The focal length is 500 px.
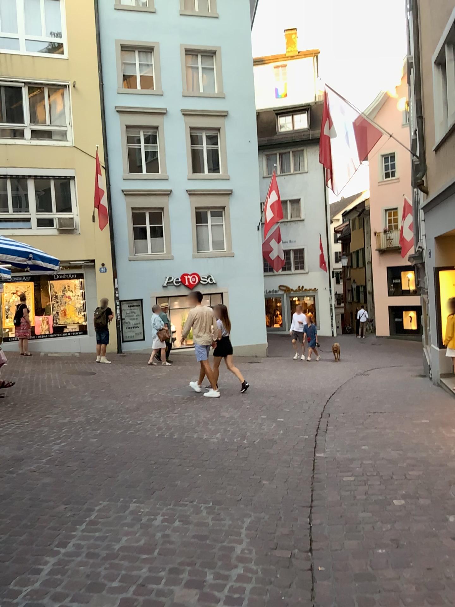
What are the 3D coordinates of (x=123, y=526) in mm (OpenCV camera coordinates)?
(-642, 1427, 3133)

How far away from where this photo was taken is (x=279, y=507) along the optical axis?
3490 mm

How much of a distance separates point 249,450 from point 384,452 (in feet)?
4.09

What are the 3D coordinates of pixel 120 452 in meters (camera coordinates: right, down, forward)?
(-0.97, 1.43, 4.63)

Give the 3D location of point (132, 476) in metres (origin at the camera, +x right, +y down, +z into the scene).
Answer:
(-0.75, 1.44, 4.03)

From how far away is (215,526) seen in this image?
3160 millimetres

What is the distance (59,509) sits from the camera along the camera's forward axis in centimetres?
337

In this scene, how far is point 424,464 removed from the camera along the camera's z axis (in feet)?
13.9

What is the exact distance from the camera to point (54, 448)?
15.5 ft

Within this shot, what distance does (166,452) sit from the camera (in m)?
4.67

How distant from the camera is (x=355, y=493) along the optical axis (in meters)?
3.69

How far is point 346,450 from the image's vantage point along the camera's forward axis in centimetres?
475

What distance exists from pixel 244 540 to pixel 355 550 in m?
0.64

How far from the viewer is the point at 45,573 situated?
8.50 feet

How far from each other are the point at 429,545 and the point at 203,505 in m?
1.46
